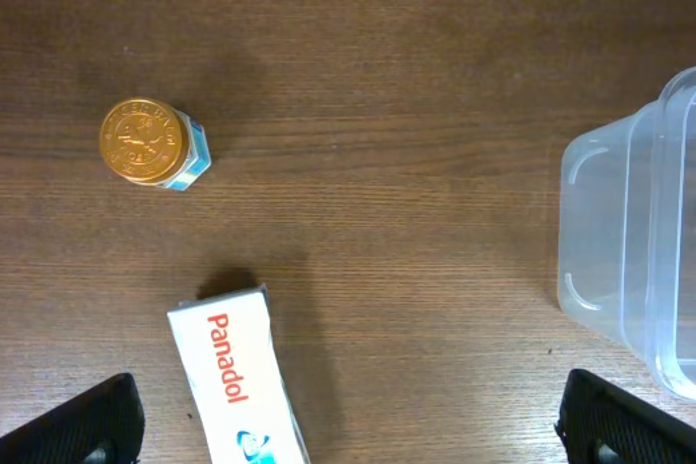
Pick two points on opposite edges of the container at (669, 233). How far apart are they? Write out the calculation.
Real size ≈ 12.2 cm
Edge pixels: (669, 82), (669, 389)
Size in pixels = 389 - 82 = 307 px
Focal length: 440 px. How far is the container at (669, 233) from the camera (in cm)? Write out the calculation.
Depth = focal length * real size / size in pixels = 440 * 12.2 / 307 = 17.5 cm
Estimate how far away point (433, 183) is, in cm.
26.0
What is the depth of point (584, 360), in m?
0.271
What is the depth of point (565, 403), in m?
0.095
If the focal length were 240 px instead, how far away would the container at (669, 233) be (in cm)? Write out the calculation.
Depth = focal length * real size / size in pixels = 240 * 12.2 / 307 = 9.5 cm
